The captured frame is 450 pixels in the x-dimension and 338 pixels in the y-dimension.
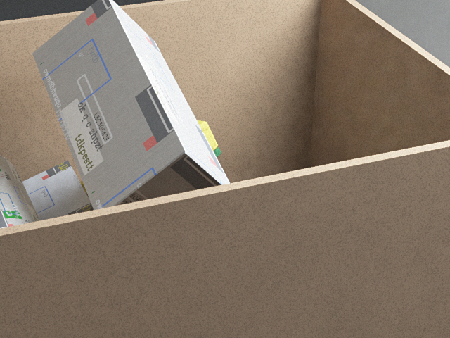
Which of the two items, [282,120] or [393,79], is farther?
[282,120]

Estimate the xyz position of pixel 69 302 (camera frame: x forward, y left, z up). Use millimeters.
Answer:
(601, 90, -77)

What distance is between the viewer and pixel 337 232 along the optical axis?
65.7 cm

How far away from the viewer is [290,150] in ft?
3.237

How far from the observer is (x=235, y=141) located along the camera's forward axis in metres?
0.957

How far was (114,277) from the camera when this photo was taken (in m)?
0.605

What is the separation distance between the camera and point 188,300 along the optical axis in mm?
636

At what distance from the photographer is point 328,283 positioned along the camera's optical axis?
26.57 inches

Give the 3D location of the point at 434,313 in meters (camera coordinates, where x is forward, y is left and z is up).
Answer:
(0.730, -0.148, -0.102)

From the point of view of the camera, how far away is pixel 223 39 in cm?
90.0

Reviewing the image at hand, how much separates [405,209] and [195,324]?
0.506 feet

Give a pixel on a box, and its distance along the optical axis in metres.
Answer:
(123,111), 0.691 metres

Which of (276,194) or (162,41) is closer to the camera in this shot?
(276,194)

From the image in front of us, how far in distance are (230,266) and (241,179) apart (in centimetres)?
34.9

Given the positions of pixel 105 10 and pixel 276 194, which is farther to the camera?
pixel 105 10

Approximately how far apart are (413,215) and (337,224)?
56mm

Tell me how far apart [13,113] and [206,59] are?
17.2 centimetres

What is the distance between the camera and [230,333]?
2.173ft
